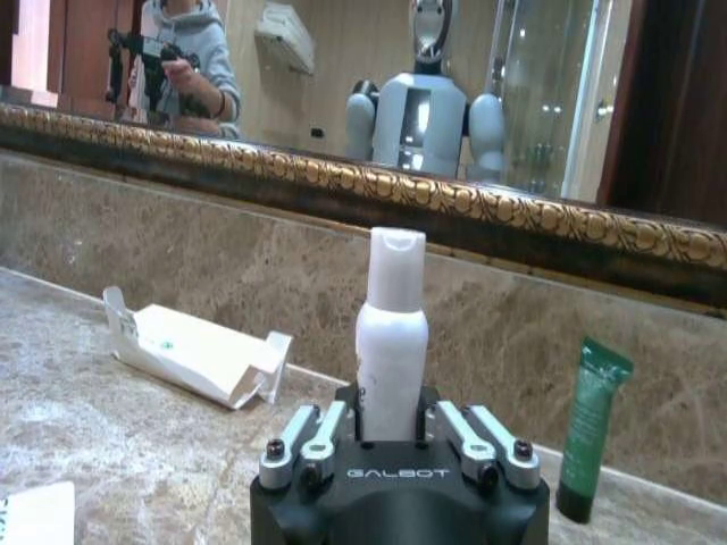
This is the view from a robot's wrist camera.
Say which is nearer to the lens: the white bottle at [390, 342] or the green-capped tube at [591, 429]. the white bottle
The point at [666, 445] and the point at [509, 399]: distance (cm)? about 14 centimetres
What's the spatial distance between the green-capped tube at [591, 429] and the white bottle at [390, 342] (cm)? about 19 centimetres
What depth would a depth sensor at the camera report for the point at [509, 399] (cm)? about 37 centimetres
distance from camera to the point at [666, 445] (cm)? about 33 centimetres
